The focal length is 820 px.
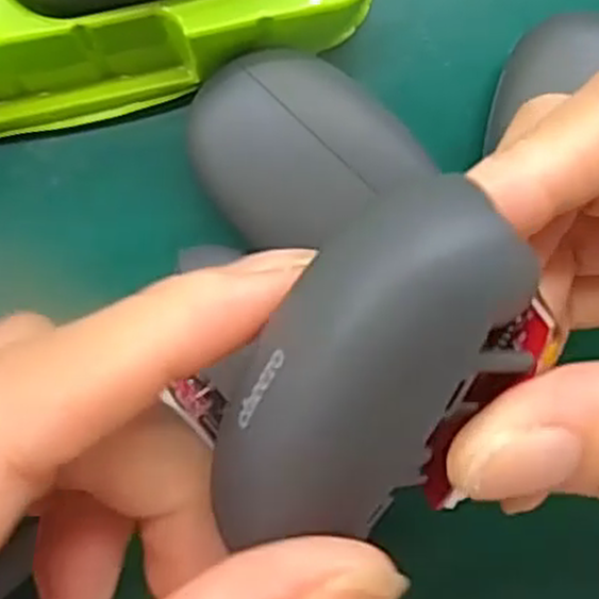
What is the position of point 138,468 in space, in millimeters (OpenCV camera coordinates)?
(-23, 24, 130)

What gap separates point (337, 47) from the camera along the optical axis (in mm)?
198

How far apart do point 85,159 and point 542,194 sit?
127 mm

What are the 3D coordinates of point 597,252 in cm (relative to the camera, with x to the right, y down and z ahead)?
(5.3, -0.8, 14.3)

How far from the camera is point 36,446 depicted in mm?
103

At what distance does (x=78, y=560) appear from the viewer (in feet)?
0.482

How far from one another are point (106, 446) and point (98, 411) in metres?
0.021

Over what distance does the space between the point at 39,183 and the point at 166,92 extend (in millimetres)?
38

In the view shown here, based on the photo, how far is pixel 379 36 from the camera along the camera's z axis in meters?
0.199

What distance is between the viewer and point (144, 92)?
0.196 meters

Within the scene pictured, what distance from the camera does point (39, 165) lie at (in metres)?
0.203

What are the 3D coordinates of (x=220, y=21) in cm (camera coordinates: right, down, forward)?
(-1.7, -5.9, 16.9)

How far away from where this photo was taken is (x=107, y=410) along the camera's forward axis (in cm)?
10.8

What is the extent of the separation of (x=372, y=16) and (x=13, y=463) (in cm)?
14.1

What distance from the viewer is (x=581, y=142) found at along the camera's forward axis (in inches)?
4.33

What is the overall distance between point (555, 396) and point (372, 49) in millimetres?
119

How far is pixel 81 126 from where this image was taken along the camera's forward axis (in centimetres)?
20.2
